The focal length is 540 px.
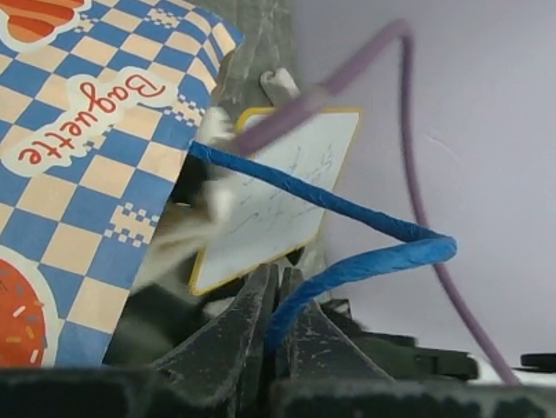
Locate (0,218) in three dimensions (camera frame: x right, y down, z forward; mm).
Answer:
(-75, 3, 150)

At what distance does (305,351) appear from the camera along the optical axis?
3.40 inches

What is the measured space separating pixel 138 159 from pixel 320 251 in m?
0.741

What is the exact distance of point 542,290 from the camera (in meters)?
0.777

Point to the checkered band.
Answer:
[2, 153]

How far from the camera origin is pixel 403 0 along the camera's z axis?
0.847 meters

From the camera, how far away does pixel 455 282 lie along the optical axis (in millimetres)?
842

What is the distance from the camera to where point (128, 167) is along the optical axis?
168 mm

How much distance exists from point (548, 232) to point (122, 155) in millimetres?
746

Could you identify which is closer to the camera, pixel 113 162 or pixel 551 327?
pixel 113 162

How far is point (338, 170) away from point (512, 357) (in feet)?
1.296

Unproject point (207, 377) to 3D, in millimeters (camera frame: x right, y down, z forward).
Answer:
(-10, 24, 76)

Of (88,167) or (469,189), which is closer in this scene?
(88,167)

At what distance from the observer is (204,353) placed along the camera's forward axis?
0.087m

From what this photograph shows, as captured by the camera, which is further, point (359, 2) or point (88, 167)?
point (359, 2)

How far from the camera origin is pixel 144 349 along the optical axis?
0.700ft

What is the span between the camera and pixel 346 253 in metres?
0.936

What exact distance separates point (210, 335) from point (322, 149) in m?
0.609
